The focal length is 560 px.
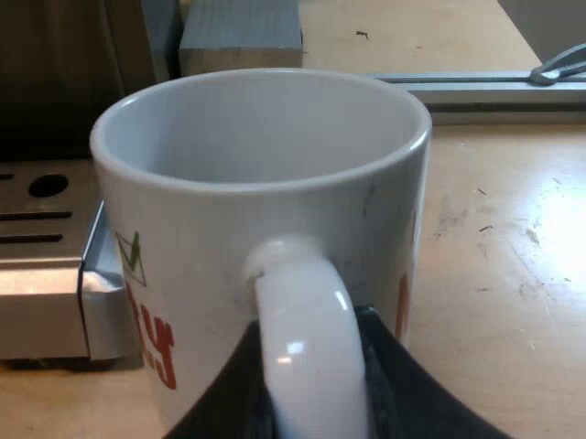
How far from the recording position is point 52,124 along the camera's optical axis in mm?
323

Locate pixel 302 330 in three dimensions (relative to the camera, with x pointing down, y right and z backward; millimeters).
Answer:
(16, 0, -89)

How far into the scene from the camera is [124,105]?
0.478ft

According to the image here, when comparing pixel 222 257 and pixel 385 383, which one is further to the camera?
pixel 222 257

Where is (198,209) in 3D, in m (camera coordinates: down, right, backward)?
(-0.004, -0.019, -0.105)

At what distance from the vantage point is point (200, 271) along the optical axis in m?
0.114

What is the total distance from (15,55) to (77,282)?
0.142m

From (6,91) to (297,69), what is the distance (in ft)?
0.726

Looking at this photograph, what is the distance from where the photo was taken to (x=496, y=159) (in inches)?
15.83

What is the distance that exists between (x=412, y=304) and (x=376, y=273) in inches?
6.97

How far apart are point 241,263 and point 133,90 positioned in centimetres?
23.6

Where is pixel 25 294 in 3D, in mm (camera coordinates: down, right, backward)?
(27, -115, -234)

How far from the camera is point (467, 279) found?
315 millimetres

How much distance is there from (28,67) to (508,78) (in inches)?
13.01

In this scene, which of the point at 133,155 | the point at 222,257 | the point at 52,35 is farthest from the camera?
the point at 52,35

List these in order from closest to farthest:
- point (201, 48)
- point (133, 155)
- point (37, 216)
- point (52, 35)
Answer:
point (133, 155) < point (37, 216) < point (52, 35) < point (201, 48)

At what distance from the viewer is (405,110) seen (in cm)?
14.6

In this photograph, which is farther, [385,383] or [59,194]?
[59,194]

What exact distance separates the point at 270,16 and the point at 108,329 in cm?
24.5

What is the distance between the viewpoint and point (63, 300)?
0.236m

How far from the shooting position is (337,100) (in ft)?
0.528

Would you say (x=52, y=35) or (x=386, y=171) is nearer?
(x=386, y=171)

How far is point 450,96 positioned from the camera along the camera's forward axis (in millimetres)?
417
